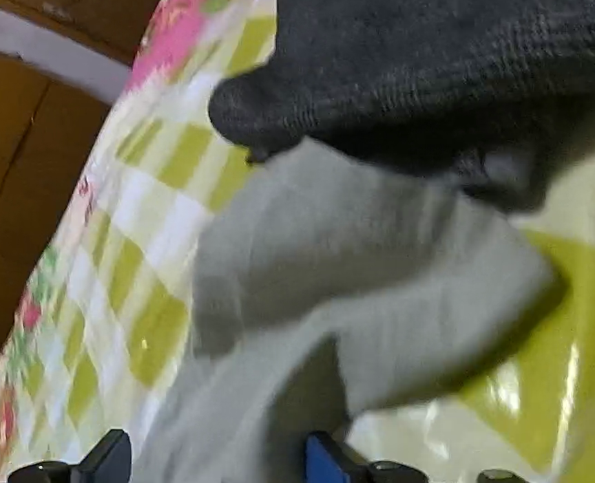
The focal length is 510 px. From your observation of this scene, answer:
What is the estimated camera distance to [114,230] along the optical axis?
469 millimetres

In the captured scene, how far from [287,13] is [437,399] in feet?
0.621

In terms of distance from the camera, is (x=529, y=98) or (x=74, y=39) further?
(x=74, y=39)

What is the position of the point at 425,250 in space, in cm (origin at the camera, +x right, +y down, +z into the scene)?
(3.6, 0.2, 14.1)

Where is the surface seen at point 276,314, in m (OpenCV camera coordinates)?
(-0.007, 0.024, 0.167)

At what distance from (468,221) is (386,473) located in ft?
0.238

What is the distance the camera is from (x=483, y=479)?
86mm

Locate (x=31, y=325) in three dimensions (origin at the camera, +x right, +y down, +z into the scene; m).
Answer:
(-0.476, 0.142, 0.826)

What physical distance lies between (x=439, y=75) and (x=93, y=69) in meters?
2.846

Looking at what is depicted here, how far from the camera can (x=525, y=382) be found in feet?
0.395

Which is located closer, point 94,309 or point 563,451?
point 563,451

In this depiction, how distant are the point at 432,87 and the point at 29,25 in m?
2.893

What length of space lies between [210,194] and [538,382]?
0.264 m

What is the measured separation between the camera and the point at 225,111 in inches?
7.73

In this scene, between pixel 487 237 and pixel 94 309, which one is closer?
pixel 487 237

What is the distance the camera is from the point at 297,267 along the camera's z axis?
0.514 ft

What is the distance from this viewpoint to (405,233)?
0.464ft

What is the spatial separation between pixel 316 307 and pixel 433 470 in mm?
61

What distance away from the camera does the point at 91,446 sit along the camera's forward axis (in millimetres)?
350

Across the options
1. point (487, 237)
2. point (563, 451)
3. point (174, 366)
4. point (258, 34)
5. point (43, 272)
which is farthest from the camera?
point (43, 272)

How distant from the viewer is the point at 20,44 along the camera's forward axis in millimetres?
2349

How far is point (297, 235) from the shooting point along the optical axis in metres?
0.154

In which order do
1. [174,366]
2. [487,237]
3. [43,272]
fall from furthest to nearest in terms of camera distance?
[43,272], [174,366], [487,237]
